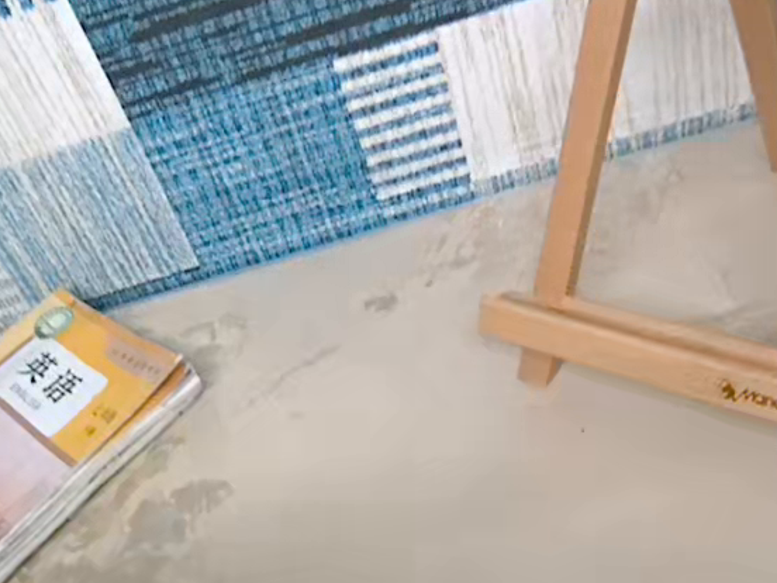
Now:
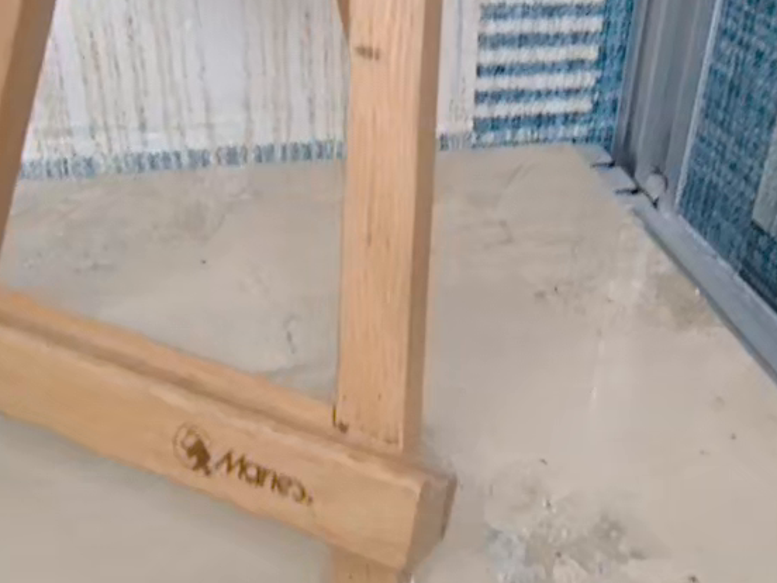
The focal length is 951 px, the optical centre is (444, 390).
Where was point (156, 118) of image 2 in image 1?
hidden
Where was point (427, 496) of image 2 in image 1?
out of view
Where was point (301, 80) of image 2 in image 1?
[694, 75]
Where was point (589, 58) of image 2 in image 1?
out of view
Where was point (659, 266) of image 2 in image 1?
out of view
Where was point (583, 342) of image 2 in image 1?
out of view
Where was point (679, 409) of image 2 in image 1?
out of view
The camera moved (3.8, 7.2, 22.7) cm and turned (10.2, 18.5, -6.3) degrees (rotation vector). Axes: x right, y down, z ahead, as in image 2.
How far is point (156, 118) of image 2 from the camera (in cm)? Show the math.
Match in image 1: hidden, so can't triangulate
Estimated depth ≈ 46.8 cm
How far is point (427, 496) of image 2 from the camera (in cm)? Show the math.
Match in image 1: out of view, so can't triangulate
Estimated depth ≈ 20.8 cm
